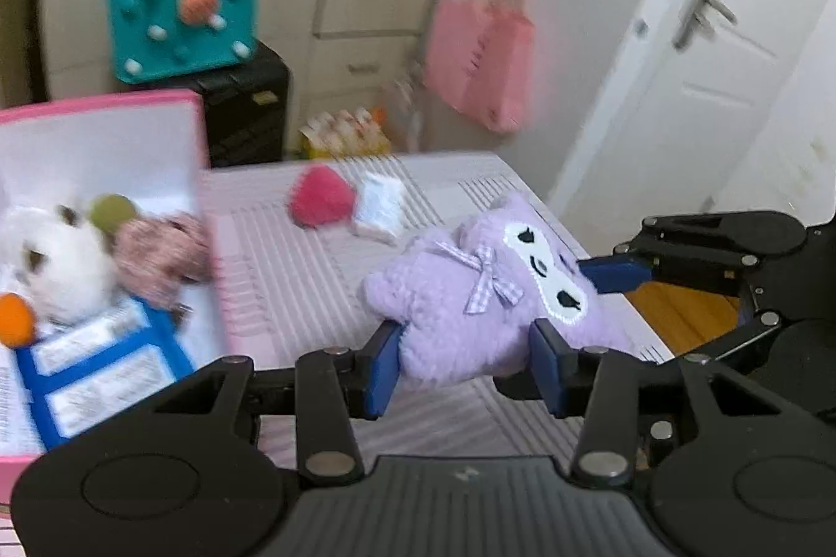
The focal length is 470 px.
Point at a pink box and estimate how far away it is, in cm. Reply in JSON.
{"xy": [138, 146], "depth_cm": 32.0}
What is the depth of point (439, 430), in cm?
30.1
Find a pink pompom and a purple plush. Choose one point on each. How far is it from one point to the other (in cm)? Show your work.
Pink pompom: at (321, 197), depth: about 39.9 cm
Purple plush: at (466, 296), depth: about 15.4 cm
Difference in the image plane: about 13.4 cm
Depth difference = 39.9 - 15.4 = 24.5 cm
Total distance = sqrt(difference in the image plane^2 + depth difference^2) = sqrt(13.4^2 + 24.5^2) = 27.9 cm
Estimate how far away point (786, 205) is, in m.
1.398
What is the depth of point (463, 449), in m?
0.295
